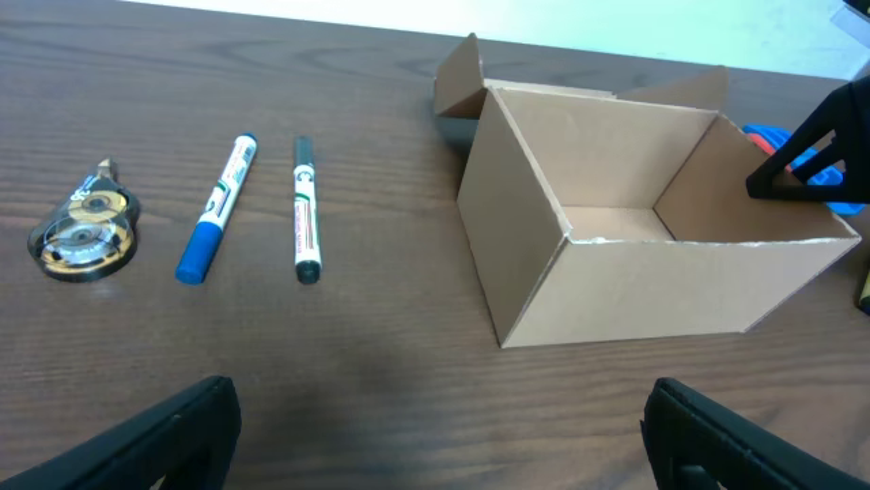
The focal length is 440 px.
Is the marker at [204, 244] on the gripper's right or left side?
=> Left
How far are the fingers' ends from the box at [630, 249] in m?
=> 0.161 m
what's the forward distance to the marker at [204, 244] from the fingertips along the gripper's pointing direction
Give it in m.
=> 0.165 m
